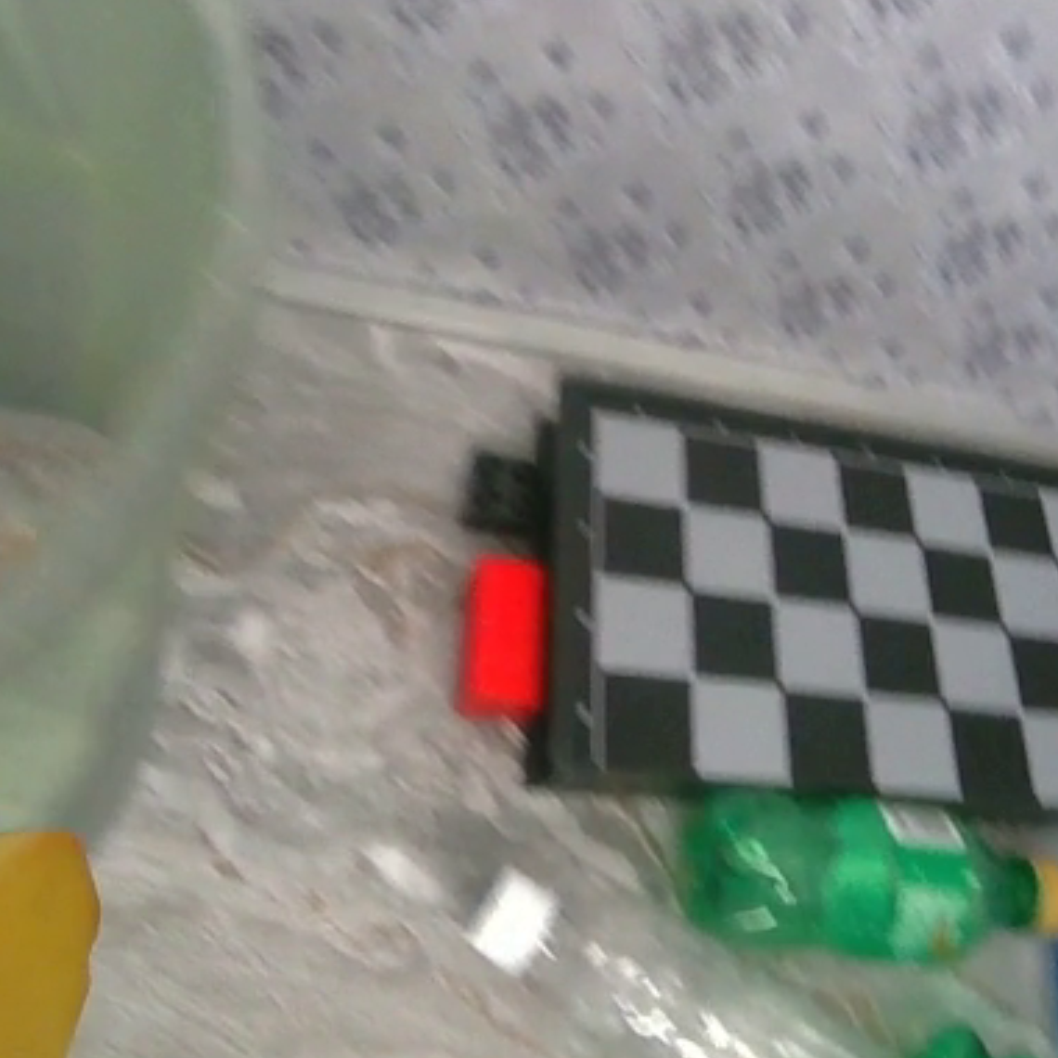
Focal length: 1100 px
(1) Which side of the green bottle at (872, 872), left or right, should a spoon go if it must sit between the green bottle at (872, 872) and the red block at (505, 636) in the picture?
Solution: left
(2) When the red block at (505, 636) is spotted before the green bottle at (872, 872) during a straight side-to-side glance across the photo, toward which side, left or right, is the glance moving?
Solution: right
